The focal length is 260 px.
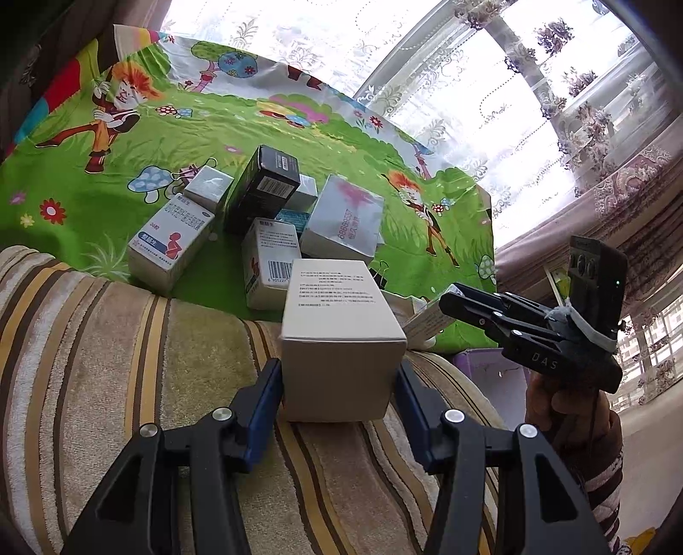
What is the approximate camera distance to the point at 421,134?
67.8 centimetres

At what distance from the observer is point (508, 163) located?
29.34 inches

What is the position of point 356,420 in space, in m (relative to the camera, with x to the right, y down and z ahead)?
(0.010, 0.063, 0.121)

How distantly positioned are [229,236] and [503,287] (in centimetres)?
133.2

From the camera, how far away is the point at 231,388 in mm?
115

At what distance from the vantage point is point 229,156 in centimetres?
28.8

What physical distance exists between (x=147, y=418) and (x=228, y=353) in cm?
6.2

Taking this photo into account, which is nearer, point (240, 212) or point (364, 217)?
point (240, 212)

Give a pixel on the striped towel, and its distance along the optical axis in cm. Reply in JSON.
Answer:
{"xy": [128, 363], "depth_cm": 9.0}

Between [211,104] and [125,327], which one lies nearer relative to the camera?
[125,327]

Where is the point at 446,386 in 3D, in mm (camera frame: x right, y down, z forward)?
(96, 80, 206)

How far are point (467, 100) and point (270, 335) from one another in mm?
852

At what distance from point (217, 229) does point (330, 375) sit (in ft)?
0.64

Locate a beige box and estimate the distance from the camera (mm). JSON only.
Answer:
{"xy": [340, 333], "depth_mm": 101}

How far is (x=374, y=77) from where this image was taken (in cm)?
55.7

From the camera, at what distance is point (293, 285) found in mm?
136

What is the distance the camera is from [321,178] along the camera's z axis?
37.3 cm

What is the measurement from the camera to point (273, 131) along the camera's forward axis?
373 mm

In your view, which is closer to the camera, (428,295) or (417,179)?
(428,295)
